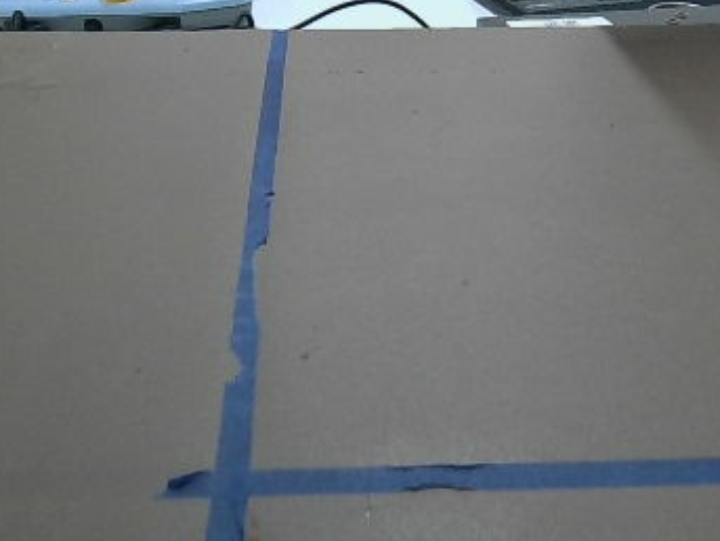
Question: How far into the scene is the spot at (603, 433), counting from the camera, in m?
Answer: 0.299 m.

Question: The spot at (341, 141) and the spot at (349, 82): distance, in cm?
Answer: 7.7 cm.

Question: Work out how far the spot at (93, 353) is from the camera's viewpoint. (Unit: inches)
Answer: 13.0 in.

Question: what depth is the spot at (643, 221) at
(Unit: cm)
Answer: 40.8 cm.

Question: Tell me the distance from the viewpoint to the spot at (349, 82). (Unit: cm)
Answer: 53.9 cm.

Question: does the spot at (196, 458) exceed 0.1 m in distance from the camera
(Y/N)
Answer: Y.

